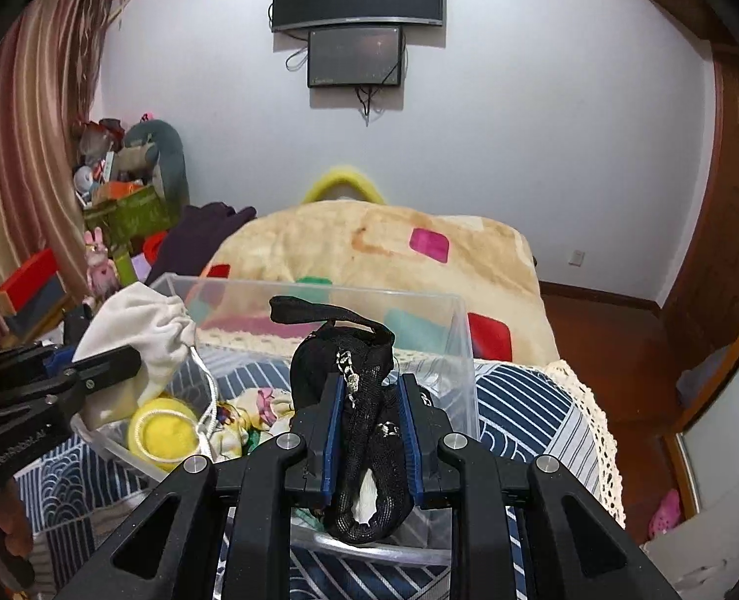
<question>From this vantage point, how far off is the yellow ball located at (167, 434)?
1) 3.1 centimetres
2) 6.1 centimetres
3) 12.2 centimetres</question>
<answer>3</answer>
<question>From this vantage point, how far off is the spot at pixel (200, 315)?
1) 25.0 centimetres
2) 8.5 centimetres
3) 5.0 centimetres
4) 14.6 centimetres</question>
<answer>1</answer>
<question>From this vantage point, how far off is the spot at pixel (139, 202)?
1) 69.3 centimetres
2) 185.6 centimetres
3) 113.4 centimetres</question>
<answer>3</answer>
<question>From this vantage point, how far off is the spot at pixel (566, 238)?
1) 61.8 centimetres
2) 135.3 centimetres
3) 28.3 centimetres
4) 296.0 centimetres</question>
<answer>2</answer>
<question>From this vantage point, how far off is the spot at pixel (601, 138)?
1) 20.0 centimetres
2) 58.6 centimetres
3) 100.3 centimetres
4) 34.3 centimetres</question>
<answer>3</answer>
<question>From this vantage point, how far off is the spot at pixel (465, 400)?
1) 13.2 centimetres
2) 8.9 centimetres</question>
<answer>1</answer>
